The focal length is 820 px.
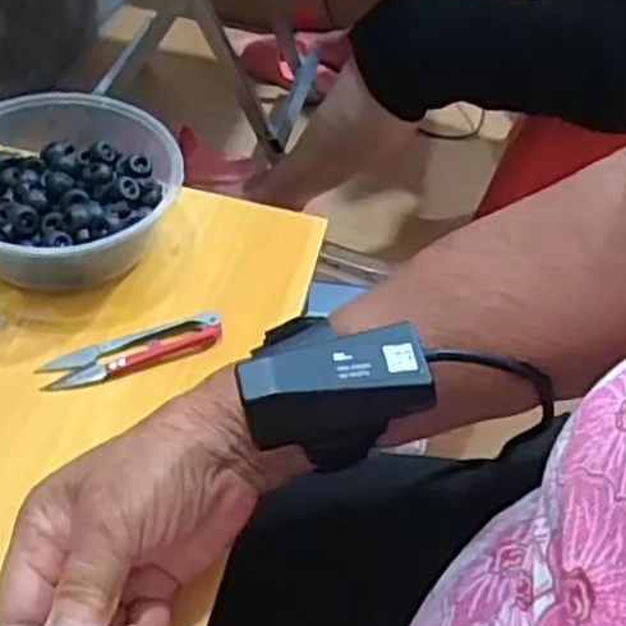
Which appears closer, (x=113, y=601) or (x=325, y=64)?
(x=113, y=601)

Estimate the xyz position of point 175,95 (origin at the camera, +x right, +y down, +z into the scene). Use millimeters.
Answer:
(-244, -388, 1417)

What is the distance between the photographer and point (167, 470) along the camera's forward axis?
1.049ft

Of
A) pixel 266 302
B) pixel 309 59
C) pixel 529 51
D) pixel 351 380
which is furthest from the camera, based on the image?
pixel 309 59

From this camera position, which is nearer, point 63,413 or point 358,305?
point 358,305

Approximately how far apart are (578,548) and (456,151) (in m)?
1.240

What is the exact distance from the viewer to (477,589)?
31.3cm

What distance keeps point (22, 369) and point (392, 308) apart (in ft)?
0.689

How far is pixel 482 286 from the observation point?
33.4 centimetres

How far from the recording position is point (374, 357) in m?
0.303

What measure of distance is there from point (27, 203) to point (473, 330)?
0.874 ft

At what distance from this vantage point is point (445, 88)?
970mm

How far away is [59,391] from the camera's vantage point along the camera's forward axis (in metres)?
0.423

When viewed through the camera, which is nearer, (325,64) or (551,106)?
(551,106)

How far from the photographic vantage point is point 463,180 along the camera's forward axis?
1363mm

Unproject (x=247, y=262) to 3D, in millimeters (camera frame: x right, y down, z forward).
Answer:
(-42, -32, 515)

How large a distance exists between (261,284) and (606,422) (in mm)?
295

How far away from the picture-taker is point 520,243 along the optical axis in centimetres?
34.1

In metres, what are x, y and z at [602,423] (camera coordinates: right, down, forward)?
(0.077, 0.029, 0.234)

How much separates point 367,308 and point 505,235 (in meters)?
0.063

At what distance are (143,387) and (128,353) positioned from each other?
2.2 centimetres

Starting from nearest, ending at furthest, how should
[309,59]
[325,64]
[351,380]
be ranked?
[351,380] → [309,59] → [325,64]

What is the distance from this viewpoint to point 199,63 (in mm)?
1498
